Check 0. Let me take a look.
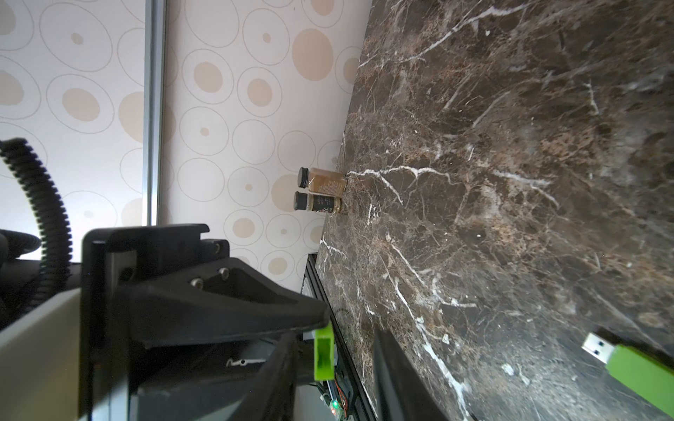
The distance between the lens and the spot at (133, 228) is 11.2 cm.
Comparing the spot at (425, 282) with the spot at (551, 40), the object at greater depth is the spot at (425, 282).
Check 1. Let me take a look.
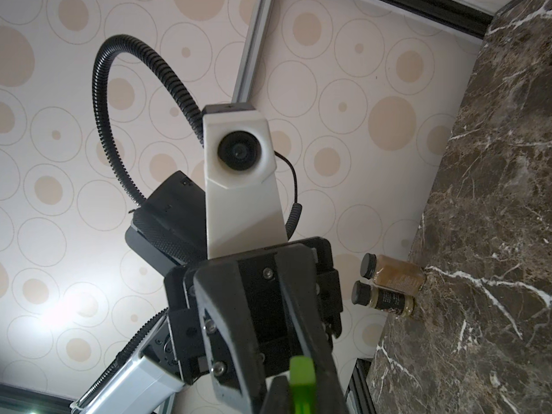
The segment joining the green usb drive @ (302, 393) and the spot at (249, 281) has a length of 8.5 cm.
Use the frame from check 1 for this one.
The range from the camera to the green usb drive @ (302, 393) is 8.5 cm.
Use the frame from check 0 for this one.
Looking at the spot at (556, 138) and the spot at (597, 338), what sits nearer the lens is the spot at (597, 338).
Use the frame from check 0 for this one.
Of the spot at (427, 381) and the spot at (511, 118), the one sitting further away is the spot at (427, 381).
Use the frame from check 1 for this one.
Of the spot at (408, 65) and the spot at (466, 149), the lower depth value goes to the spot at (466, 149).
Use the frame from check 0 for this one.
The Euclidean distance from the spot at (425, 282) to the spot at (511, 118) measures 18.3 cm.
